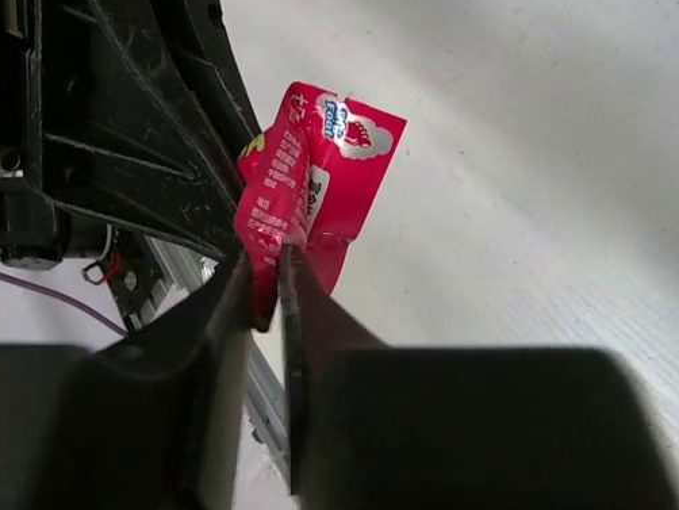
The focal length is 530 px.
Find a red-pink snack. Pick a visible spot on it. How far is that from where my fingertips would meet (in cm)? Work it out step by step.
Where the fingertips would meet: pixel (268, 255), depth ≈ 14.9 cm
Red-pink snack: pixel (313, 171), depth ≈ 15.6 cm
Forward = object depth − fingertip depth = 15.6 − 14.9 = 0.7 cm
Right of the fingertips ≈ 1.3 cm
Down from the fingertips ≈ -2.4 cm
Distance = √(forward² + right² + down²) = √(0.7² + 1.3² + (-2.4)²) = 2.8 cm
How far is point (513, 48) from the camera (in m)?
0.303
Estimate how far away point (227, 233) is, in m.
0.160
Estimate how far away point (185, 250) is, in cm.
51.2
